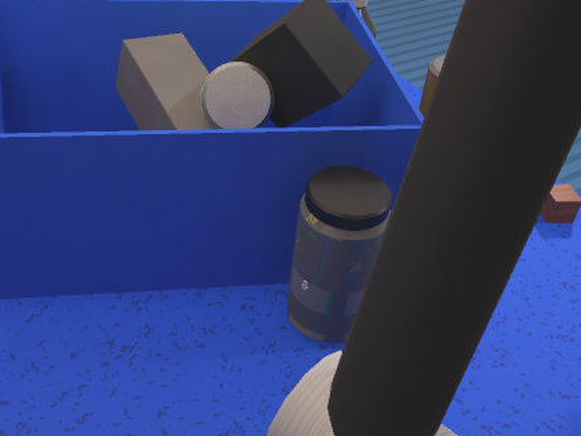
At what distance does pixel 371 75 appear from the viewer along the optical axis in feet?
2.284

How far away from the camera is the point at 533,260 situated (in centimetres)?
72.0

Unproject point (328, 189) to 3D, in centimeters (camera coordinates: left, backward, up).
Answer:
(-2.9, -54.0, 2.2)

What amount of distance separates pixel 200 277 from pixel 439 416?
0.340 m

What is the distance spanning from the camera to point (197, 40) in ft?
2.483

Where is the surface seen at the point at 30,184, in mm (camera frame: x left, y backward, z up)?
(203, -536, 26)

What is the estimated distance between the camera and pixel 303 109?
0.633 m

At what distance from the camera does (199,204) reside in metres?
0.579

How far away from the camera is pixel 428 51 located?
248.3 cm

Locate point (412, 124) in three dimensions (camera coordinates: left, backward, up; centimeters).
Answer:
(-10.4, -59.5, 8.0)

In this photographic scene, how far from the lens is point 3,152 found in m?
0.513

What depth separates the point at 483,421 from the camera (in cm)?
56.4

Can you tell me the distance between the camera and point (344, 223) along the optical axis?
52.2 centimetres
